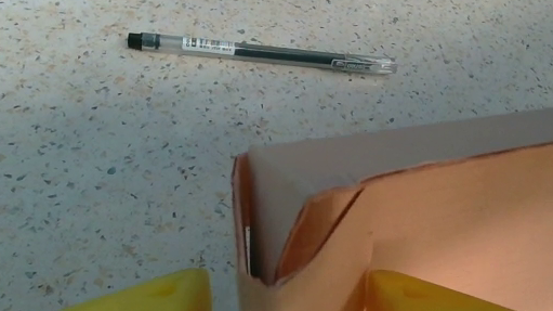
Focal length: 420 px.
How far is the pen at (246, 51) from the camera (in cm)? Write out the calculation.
Real size ≈ 14.4 cm
Edges: (127, 39), (397, 67)
Size in pixels = sqrt((397 - 127)^2 + (67 - 39)^2) = 271 px
Depth = focal length * real size / size in pixels = 420 * 14.4 / 271 = 22.3 cm
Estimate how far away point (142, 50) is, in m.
0.210
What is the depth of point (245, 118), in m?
0.199
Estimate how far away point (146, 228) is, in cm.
15.7
